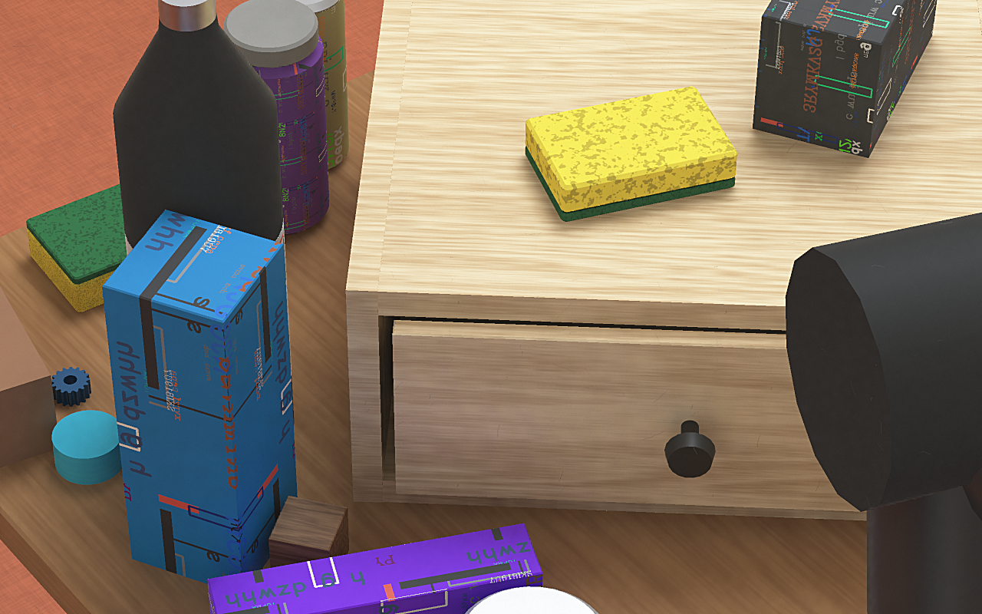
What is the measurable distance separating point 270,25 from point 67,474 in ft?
0.993

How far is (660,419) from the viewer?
1579mm

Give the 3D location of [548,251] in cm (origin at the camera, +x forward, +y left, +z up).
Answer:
(157.0, -3.2, 3.0)

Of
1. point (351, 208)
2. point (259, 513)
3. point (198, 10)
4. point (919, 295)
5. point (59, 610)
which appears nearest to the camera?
point (919, 295)

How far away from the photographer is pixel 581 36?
67.72 inches

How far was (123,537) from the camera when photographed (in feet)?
5.336

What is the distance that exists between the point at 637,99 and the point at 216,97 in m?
0.260

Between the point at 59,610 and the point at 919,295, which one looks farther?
the point at 59,610

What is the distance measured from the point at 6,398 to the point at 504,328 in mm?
299

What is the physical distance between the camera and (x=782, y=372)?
61.10 inches

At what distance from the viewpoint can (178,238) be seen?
59.37 inches

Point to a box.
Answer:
(837, 67)

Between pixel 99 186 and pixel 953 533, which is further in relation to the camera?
pixel 99 186

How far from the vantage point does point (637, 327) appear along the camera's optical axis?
1733 millimetres

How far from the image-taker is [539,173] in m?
1.612

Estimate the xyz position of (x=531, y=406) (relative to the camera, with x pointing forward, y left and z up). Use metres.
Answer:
(1.577, -0.022, -0.055)

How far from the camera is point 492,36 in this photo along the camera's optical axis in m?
1.720

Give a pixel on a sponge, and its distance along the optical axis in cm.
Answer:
(630,153), 159.4 cm

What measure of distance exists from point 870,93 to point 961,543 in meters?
0.493
